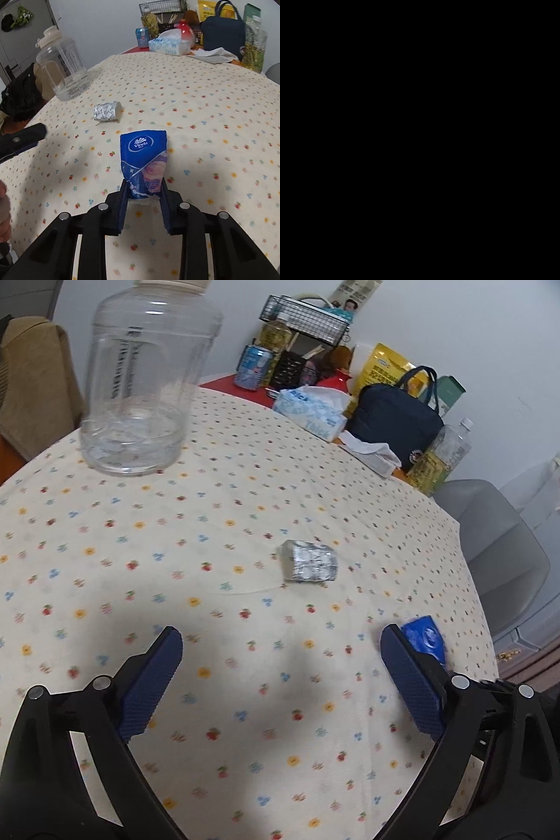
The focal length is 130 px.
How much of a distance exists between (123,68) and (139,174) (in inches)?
15.00

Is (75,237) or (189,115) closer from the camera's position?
(75,237)

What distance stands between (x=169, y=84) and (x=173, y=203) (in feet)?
0.832

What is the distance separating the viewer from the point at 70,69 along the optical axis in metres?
0.278

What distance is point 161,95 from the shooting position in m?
0.248

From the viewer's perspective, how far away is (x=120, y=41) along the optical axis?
89.2 cm

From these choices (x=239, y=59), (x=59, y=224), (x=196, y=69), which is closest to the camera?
(x=59, y=224)

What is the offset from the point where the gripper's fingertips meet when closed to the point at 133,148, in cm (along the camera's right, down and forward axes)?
(-0.9, -3.6, -0.3)

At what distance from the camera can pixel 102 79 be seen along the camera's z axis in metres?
0.360

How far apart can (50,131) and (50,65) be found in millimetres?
174

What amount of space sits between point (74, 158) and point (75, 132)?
0.199 ft

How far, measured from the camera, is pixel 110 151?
0.614 feet

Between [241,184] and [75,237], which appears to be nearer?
[75,237]

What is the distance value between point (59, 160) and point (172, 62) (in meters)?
0.396

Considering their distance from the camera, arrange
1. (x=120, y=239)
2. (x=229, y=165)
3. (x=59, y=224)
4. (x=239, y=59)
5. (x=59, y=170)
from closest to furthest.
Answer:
1. (x=59, y=224)
2. (x=120, y=239)
3. (x=229, y=165)
4. (x=59, y=170)
5. (x=239, y=59)

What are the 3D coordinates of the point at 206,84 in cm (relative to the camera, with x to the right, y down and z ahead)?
(14.9, -12.8, 25.3)

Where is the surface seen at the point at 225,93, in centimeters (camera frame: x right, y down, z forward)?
(17.8, -9.9, 22.3)

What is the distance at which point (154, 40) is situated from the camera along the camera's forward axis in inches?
15.93

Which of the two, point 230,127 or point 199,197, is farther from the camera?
point 230,127

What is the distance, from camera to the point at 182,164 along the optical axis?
15.4 cm

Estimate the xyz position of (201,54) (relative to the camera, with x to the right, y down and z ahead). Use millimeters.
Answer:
(231, -335, 390)

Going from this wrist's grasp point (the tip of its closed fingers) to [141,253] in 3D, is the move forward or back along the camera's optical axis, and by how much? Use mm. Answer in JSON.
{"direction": "back", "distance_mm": 28}

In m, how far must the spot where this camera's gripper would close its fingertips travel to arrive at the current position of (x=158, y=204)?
0.031

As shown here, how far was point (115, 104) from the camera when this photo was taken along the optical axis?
0.210 meters

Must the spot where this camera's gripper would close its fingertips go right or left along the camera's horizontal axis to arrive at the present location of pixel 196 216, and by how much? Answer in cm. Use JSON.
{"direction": "right", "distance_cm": 2.9}

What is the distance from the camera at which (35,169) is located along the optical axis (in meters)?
0.197

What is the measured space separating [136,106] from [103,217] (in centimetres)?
20.0
